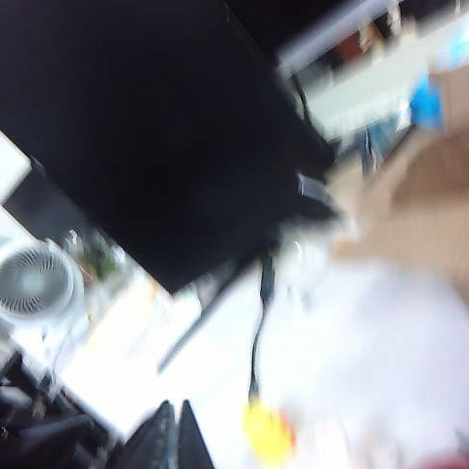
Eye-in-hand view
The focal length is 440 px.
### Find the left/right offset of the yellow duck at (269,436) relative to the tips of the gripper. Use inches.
Estimate: 1.8 inches to the right.

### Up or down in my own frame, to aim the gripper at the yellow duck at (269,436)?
Go down.

